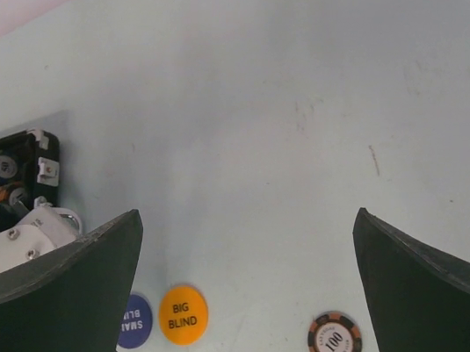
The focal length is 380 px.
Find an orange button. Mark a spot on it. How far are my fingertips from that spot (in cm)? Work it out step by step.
Where the fingertips would meet: pixel (245, 221), depth: about 14.9 cm
Orange button: pixel (183, 309), depth: about 32.9 cm
Forward = object depth - fingertip depth = 32.9 - 14.9 = 18.0 cm
Right of the fingertips: about -5.7 cm
Down from the fingertips: about 9.7 cm
Straight-line distance = sqrt(forward^2 + right^2 + down^2) = sqrt(18.0^2 + (-5.7)^2 + 9.7^2) = 21.2 cm
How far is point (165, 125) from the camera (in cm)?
38.4
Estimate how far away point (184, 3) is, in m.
0.408
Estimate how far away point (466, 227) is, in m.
0.262
